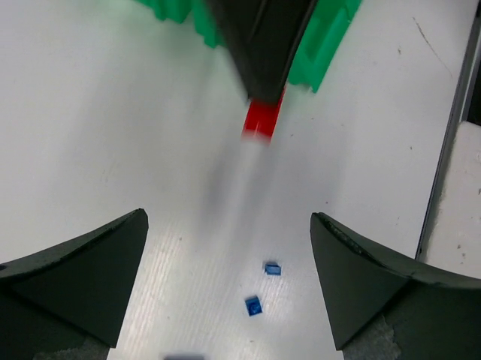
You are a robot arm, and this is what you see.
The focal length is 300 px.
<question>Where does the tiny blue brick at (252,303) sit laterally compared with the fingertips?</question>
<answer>21 millimeters right.</answer>
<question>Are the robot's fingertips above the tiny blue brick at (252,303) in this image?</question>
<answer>Yes.</answer>
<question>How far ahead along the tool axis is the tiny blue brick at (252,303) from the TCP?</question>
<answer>Roughly 24 millimeters.</answer>
